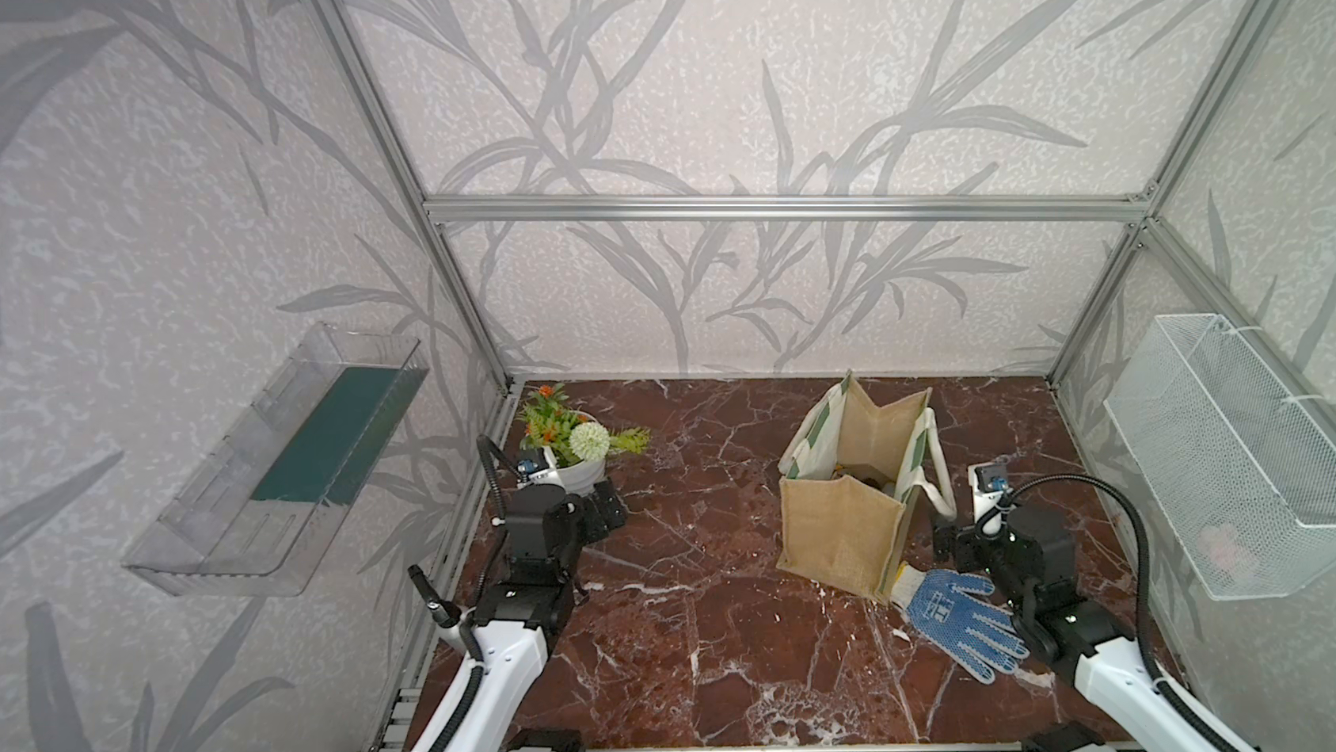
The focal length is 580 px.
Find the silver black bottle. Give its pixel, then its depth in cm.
(435, 603), 74.5 cm
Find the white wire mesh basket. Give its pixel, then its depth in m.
(1230, 493), 0.806 m
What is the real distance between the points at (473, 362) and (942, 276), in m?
0.94
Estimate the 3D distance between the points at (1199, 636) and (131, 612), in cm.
130.7
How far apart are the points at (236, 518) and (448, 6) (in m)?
0.68
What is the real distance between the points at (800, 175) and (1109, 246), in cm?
57.2
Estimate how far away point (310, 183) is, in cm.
75.0
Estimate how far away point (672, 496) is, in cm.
105.4
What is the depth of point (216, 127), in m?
0.62
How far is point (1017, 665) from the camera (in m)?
0.86
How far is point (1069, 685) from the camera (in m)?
0.58
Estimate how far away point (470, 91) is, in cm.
84.1
